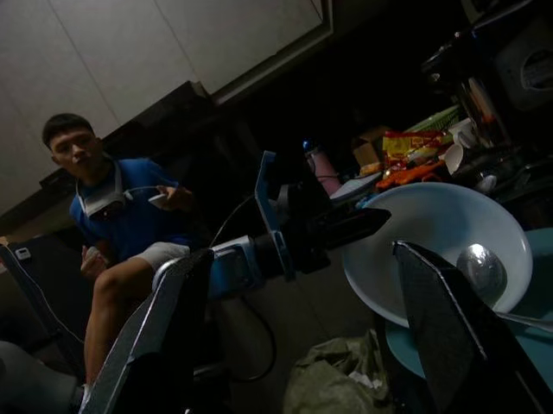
Where in the image do you see the seated person, and how far from the camera (in inches)? Answer: (121, 216), 46.9 in
In this picture, how far from the camera is point (193, 65)? Report lengths in inches. Answer: It's roughly 49.5 in from the lens.
In this image, which is closer: point (339, 368) or point (416, 147)? Answer: The closer one is point (416, 147).
